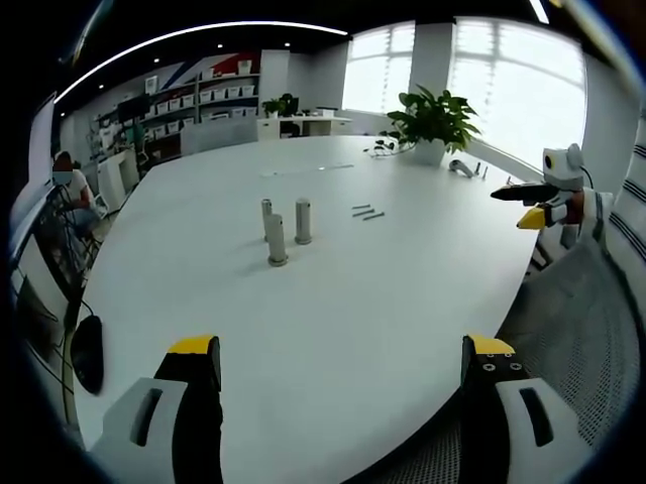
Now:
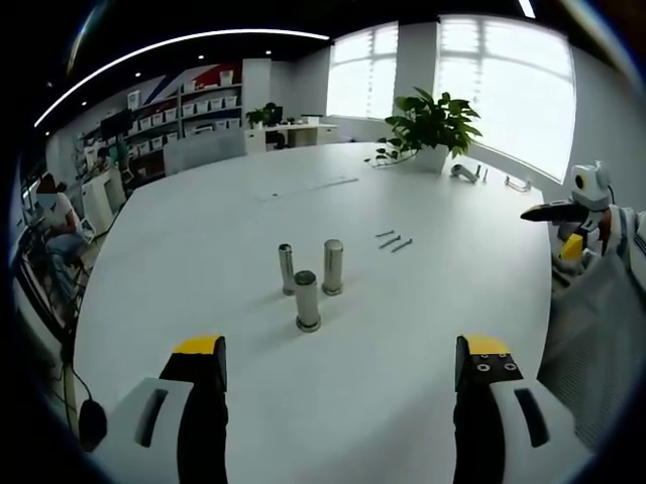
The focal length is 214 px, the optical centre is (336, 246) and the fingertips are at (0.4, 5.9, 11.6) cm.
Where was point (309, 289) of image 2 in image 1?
[276, 226]
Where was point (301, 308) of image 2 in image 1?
[270, 245]
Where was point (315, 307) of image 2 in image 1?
[282, 245]
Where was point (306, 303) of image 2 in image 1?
[274, 238]
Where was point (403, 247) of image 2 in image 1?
[374, 218]
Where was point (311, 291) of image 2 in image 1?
[277, 229]
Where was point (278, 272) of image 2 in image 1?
[263, 227]
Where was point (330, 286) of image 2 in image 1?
[300, 237]
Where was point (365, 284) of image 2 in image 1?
[334, 241]
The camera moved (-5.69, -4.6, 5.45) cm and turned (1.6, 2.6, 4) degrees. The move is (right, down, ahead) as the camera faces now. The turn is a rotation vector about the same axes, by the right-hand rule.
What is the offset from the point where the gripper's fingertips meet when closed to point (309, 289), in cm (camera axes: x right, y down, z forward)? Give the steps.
Match in image 1: (276, 226)
Lens distortion: small
Corrected for the turn = (276, 226) rotated by (-1.6, -2.6, -4) degrees = (264, 236)
Shift in y = 236 - 289 = -53 px
Pixels from centre = 236 - 246 = -10 px
Depth = (focal length × move down - pixels from centre × move ahead) / shift = (214 × (-4.6) - (-10) × 5.45) / (-53) = (-984.4 - (-54.5)) / (-53) = -929.9 / (-53) = 17.5 cm
Right of the camera = (x - centre x) × depth / focal length = (309 - 336) × 17.5 / 214 = -2.2 cm
Down from the camera = (y - centre y) × depth / focal length = (289 - 246) × 17.5 / 214 = 3.5 cm
Offset = (right, down, depth) - fingertips = (-2.2, 3.5, 17.5) - (0.4, 5.9, 11.6) = (-2.6, -2.4, 5.9) cm
Would closing now pinch that exact spot? no
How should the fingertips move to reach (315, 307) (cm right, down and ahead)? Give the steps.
Match in image 1: (282, 245)
Lens distortion: small
Corrected for the turn = (282, 245) rotated by (-1.6, -2.6, -4) degrees = (272, 255)
Shift in y = 255 - 307 = -52 px
Pixels from centre = 255 - 246 = 9 px
Depth = (focal length × move down - pixels from centre × move ahead) / shift = (214 × (-4.6) - 9 × 5.45) / (-52) = (-984.4 - 49.05) / (-52) = -1033.45 / (-52) = 19.9 cm
Right of the camera ≈ -2.0 cm
Down from the camera ≈ 5.8 cm
Offset = (right, down, depth) - fingertips = (-2.0, 5.8, 19.9) - (0.4, 5.9, 11.6) = (-2.4, -0.1, 8.3) cm
Would closing now pinch that exact spot? no
